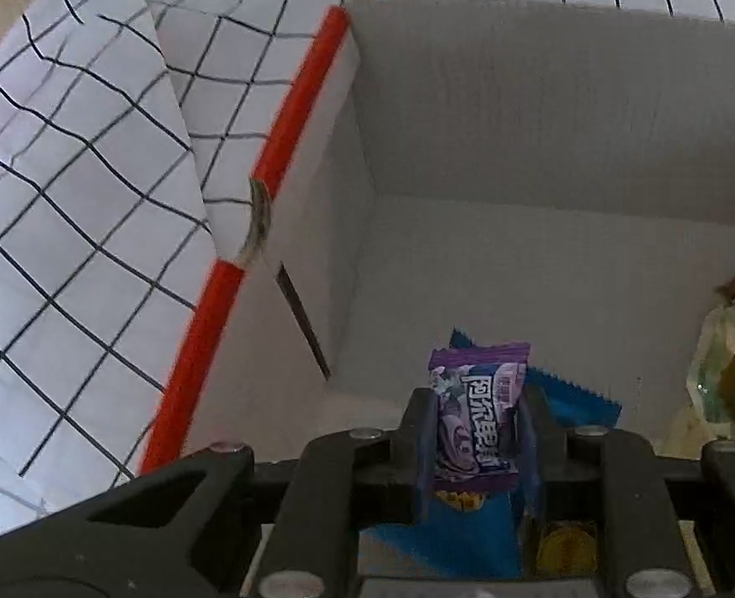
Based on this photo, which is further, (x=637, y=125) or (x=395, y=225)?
(x=395, y=225)

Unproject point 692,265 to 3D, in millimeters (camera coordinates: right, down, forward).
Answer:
(147, -14, 256)

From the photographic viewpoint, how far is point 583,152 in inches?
9.99

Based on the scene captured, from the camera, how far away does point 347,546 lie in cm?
7.4

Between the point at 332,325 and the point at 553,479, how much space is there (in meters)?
0.166

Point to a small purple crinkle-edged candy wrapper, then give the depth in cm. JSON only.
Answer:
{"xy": [479, 416], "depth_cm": 14.1}

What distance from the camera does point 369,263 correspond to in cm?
28.2

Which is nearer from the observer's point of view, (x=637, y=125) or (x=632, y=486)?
(x=632, y=486)

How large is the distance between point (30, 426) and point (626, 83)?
300mm

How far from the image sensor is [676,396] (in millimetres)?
229

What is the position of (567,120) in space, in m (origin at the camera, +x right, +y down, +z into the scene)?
(0.082, -0.074, 0.242)

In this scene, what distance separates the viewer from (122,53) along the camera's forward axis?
34.4cm

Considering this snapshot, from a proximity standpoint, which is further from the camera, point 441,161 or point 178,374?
point 441,161

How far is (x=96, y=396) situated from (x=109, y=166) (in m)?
0.128

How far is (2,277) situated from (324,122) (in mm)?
199

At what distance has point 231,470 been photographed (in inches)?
3.66

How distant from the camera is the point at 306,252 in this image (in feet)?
0.696

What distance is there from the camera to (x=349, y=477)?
92 mm
